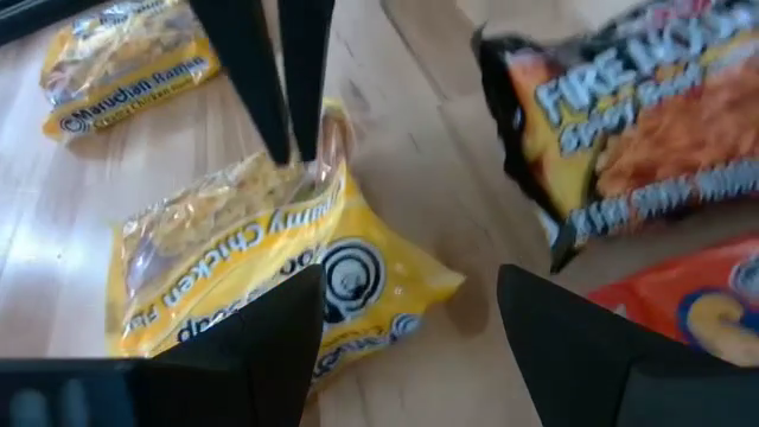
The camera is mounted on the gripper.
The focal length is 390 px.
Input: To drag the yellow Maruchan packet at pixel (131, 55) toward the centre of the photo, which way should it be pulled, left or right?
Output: Right
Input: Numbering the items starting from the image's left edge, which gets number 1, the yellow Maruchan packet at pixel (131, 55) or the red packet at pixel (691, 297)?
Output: The yellow Maruchan packet
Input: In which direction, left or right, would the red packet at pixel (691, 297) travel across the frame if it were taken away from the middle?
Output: Right
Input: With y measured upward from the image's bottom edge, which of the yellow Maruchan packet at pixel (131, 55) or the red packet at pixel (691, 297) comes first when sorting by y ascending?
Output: The red packet
